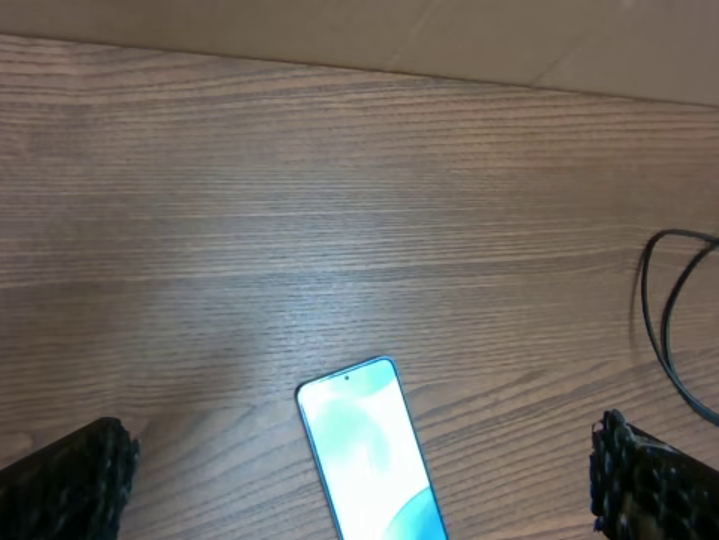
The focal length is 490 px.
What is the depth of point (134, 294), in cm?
32.0
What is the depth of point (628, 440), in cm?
8.4
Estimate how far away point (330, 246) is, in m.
0.368
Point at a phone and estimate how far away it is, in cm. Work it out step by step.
Location: (384, 504)
Edge pixels: (321, 476), (419, 446)
Apparent size = sqrt((419 - 321)**2 + (476 - 446)**2) = 102 px
True size ~ 7.3 cm
Depth = focal length * true size / apparent size = 490 * 7.3 / 102 = 35.1 cm
